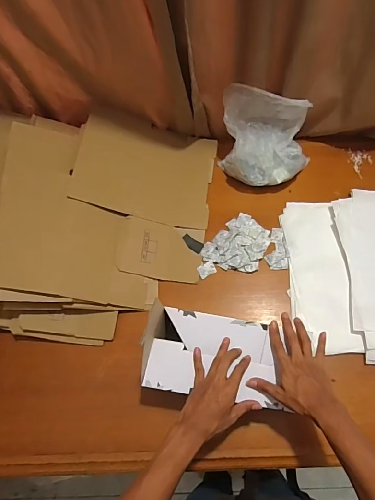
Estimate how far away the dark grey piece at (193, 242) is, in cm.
78.3
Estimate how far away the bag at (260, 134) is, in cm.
77.4
